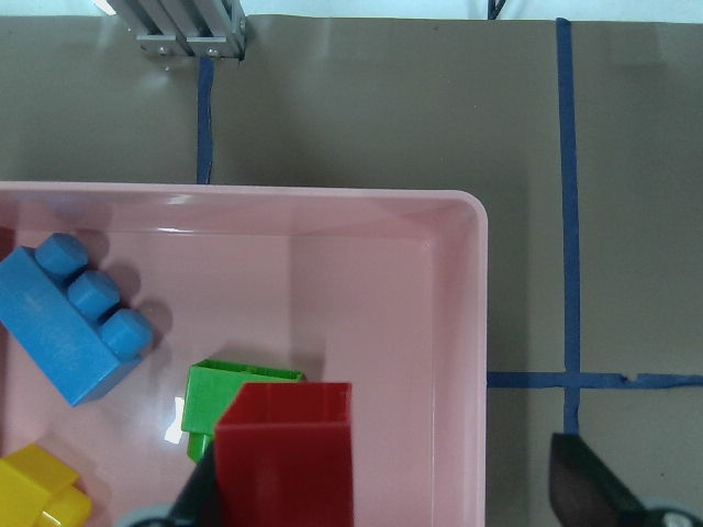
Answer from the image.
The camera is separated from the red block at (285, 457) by 12.1 cm.
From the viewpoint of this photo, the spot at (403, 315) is 32.9 cm away.
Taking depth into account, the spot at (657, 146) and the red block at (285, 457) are 32.9 cm apart.
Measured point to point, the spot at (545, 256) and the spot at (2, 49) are 39.2 cm apart.
